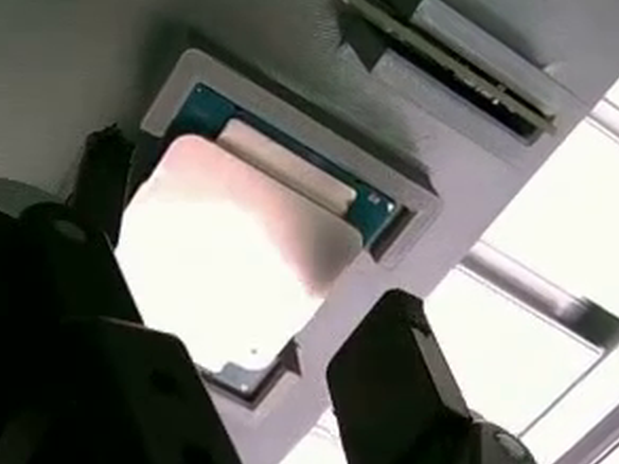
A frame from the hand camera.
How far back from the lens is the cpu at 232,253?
approx. 16.2cm
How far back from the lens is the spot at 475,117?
approx. 14.6cm
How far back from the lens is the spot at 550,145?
approx. 17.6cm
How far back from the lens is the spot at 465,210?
approx. 18.0cm
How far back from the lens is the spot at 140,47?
approx. 15.5cm
